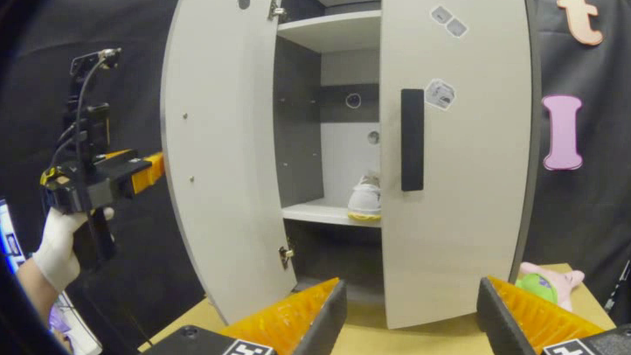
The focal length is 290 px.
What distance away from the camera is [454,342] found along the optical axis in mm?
475

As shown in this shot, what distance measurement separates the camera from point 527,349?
59 millimetres

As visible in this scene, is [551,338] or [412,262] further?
[412,262]

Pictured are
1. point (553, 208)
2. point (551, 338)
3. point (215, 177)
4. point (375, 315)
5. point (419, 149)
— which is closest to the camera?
point (551, 338)

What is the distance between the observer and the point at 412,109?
35.8cm

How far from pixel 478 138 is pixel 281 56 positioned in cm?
45.4

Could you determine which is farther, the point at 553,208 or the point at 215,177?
the point at 553,208

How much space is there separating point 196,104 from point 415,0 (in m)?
0.38

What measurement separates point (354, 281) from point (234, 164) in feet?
1.35

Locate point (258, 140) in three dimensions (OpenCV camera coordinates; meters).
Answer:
(-0.112, -0.077, 0.523)

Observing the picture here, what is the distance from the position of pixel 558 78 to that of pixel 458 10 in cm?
71.7

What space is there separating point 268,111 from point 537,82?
19.47 inches

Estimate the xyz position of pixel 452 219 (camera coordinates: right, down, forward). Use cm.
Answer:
(22.0, 8.1, 41.3)

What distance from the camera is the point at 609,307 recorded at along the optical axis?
641mm

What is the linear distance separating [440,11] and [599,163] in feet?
3.05

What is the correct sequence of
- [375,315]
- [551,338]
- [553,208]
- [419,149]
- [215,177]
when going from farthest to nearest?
[553,208], [375,315], [215,177], [419,149], [551,338]

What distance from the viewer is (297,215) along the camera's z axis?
59.1 cm

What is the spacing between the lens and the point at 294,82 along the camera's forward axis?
0.64 meters

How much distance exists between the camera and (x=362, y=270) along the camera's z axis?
671 mm

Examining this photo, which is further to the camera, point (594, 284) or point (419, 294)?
point (594, 284)

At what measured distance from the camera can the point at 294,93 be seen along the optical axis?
64.5cm

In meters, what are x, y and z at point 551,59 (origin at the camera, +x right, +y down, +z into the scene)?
(0.804, -0.509, 0.651)

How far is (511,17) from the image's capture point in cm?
30.0
